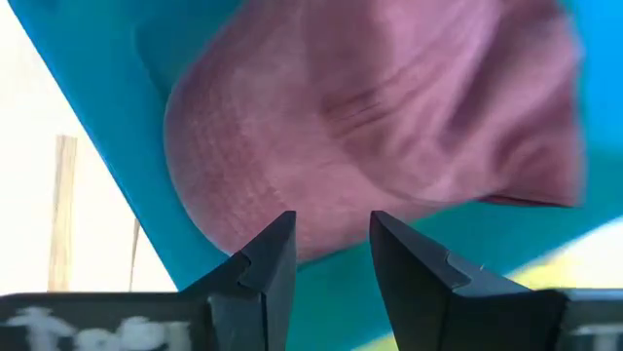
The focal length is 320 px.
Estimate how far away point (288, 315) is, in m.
0.09
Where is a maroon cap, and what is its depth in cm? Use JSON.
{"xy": [357, 106], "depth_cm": 14.5}
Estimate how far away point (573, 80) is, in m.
0.17
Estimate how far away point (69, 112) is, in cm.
16.8
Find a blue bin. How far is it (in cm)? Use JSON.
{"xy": [118, 45], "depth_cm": 14.5}
